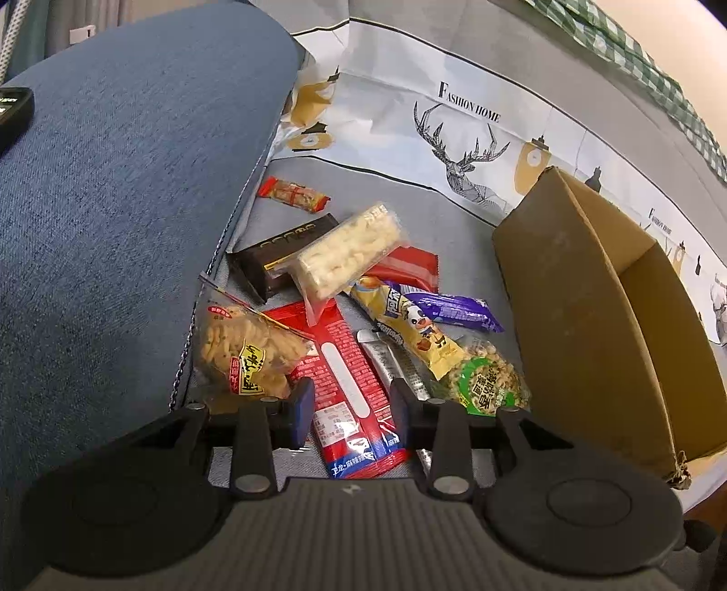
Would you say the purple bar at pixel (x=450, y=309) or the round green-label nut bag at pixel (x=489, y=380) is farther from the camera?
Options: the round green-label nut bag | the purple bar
the purple bar
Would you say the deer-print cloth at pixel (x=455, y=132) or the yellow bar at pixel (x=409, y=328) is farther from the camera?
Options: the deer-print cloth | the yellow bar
the deer-print cloth
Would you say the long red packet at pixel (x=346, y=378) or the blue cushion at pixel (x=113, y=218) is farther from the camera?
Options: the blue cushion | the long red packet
the long red packet
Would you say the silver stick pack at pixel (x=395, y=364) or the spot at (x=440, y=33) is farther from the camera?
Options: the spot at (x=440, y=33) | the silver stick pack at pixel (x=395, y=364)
the spot at (x=440, y=33)
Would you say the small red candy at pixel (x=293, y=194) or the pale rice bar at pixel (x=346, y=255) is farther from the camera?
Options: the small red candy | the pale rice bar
the small red candy
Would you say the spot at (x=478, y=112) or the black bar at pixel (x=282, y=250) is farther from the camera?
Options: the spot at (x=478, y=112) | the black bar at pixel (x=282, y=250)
the spot at (x=478, y=112)
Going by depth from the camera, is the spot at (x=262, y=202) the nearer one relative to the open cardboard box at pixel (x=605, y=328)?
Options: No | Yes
No
